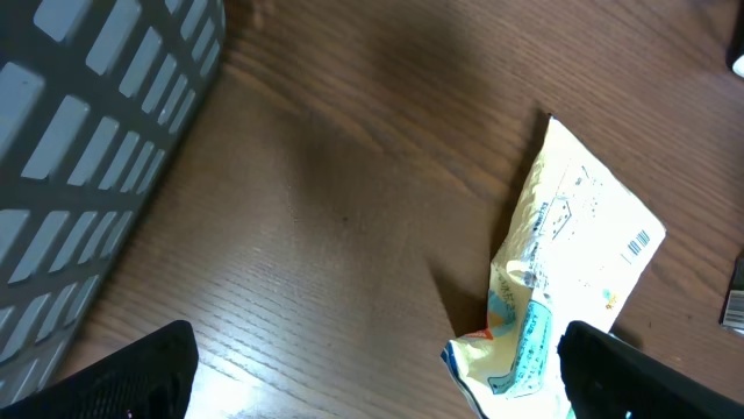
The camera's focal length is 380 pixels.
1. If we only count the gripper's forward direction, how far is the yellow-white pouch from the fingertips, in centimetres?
Roughly 14.4 centimetres.
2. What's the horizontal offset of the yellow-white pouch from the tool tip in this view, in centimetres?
Roughly 13.9 centimetres to the right for the yellow-white pouch.
